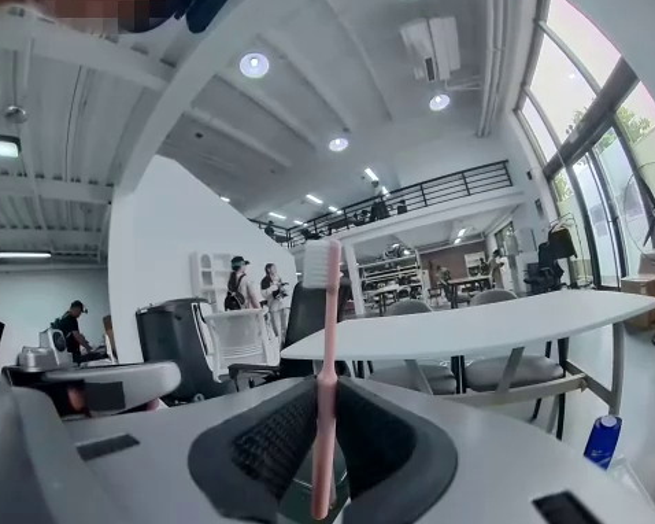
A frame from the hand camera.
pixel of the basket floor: Not in frame.
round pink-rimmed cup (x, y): Can't see any round pink-rimmed cup.
